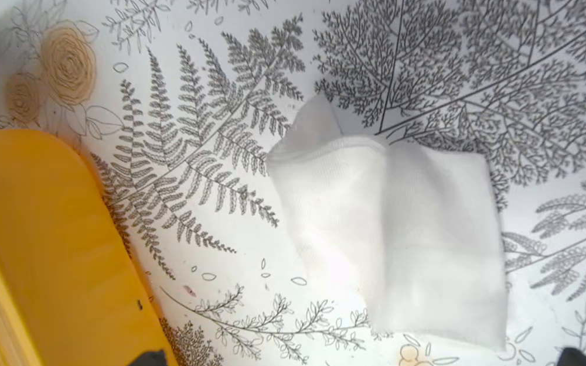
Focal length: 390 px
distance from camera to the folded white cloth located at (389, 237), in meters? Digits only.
0.167
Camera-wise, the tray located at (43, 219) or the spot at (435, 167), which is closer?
spot at (435, 167)
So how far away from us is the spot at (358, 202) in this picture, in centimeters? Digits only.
16.8
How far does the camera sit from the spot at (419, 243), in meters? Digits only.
0.161
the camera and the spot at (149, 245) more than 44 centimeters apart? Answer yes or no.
No.
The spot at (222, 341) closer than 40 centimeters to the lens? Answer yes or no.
Yes.
